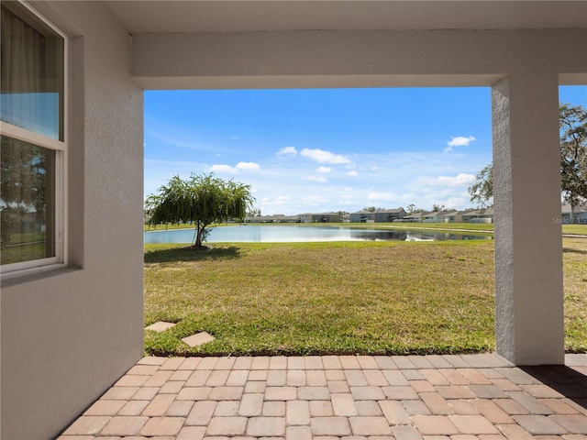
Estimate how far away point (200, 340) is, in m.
2.891
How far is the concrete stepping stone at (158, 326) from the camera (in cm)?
324.8
